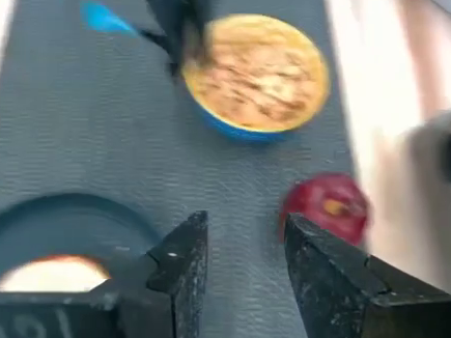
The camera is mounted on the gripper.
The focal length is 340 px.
Quick one: lateral offset from the jaws to the red fruit located at x=327, y=197? I need it in inches.
Answer:
right 2.6
How far forward is the red fruit located at x=327, y=197, measured from the fingertips along where the gripper points? I need it in inches.
Answer:
4.7
